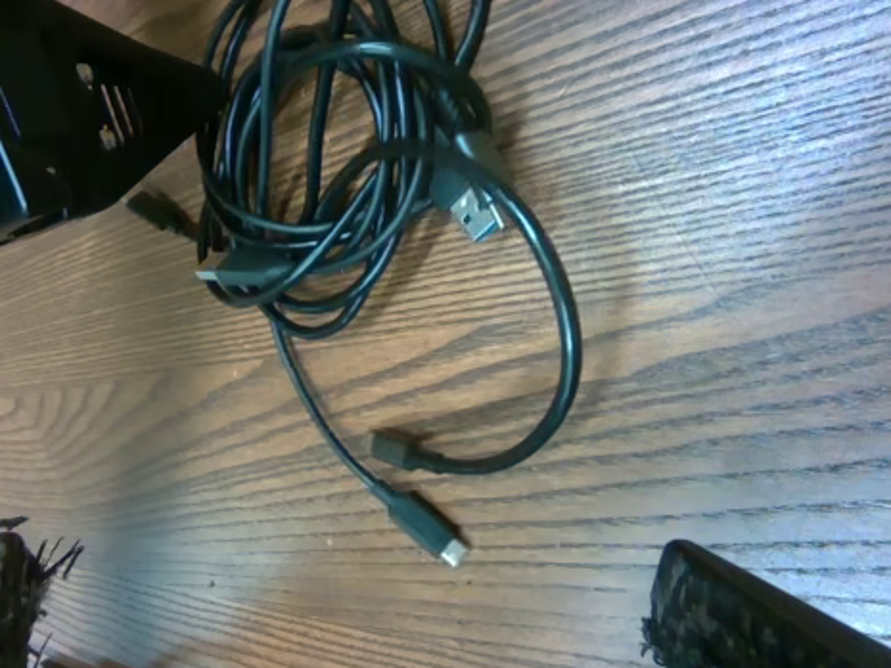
Is the gap between the fingertips and the small plug at [399, 450] smaller than 30 cm? Answer in JSON.

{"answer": true}

Estimate how far the silvery-tipped plug at [476, 211] sits to the left or right of the gripper tips. Report lengths in cm. Answer in JSON. Count right as positive.

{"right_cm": 3.6}

In the gripper's own coordinates, how far up or down is the silvery-tipped plug at [476, 211] from its approach axis? Report lengths in cm. Answer in JSON. Count up as positive.

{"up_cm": 2.9}

Would the hand remain short of the silvery-tipped plug at [476, 211] following a 5 cm forward move along its axis? Answer in JSON.

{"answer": true}

